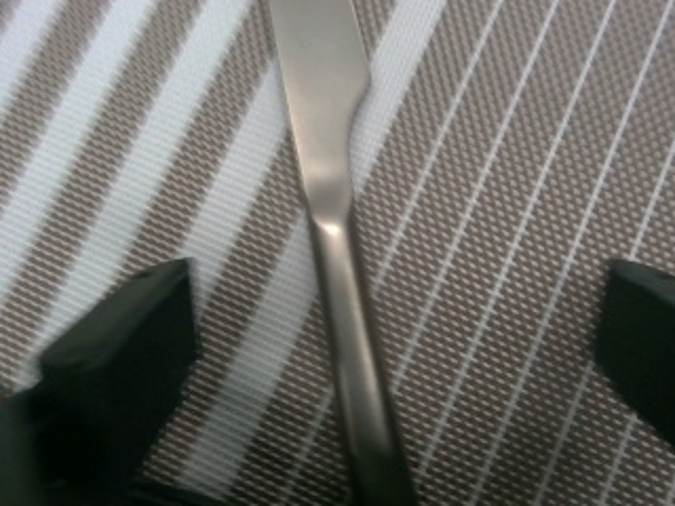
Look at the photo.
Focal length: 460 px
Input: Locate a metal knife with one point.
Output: (338, 211)
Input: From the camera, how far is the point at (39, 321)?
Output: 0.108 m
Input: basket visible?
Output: no
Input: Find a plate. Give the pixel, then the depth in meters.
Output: plate not found
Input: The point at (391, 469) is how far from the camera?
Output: 0.096 m
